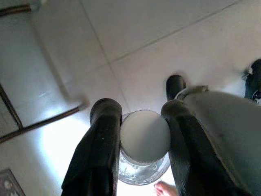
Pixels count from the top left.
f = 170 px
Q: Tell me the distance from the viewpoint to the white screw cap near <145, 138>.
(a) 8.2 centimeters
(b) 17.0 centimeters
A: a
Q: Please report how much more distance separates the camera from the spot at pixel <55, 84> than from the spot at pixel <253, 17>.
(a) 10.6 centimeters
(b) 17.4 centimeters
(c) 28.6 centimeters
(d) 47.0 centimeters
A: b
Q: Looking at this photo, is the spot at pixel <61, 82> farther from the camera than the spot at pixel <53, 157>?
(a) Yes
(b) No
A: b
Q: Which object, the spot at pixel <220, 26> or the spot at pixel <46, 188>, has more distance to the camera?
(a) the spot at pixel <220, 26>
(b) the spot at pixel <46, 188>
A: b
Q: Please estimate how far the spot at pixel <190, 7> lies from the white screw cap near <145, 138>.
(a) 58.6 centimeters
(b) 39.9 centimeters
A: a
